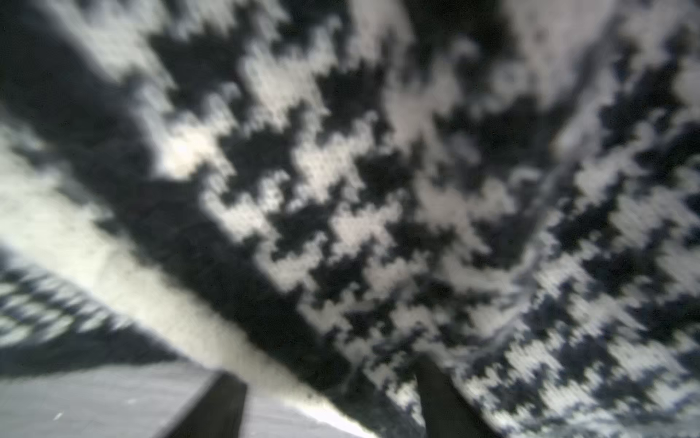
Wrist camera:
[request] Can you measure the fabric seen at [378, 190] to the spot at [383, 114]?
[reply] approx 19 millimetres
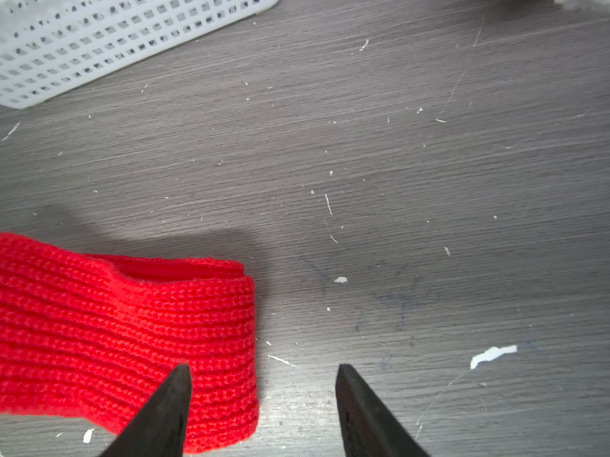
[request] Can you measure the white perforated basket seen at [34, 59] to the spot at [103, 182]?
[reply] approx 90 millimetres
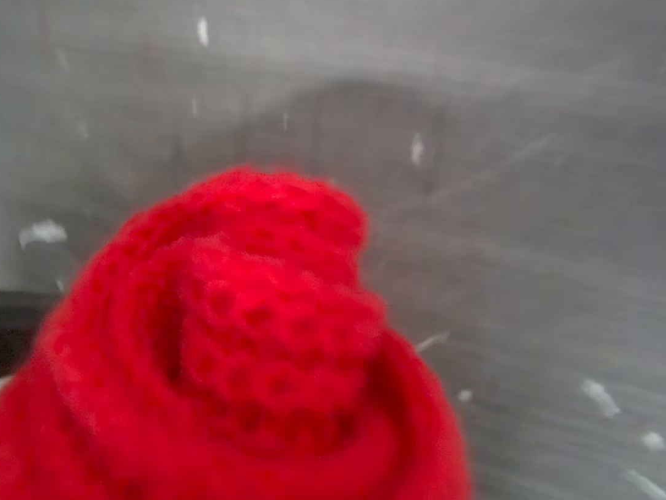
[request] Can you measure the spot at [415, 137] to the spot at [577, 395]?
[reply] approx 59 millimetres
